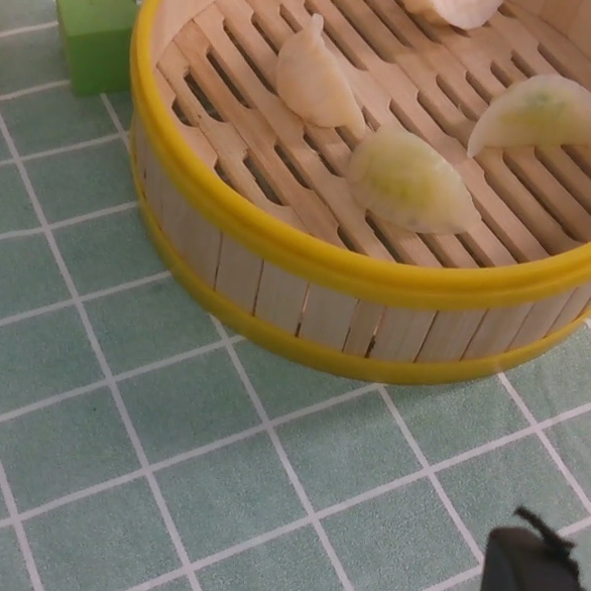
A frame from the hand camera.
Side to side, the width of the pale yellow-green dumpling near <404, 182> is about 0.03 m.
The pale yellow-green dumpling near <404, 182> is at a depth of 0.35 m.
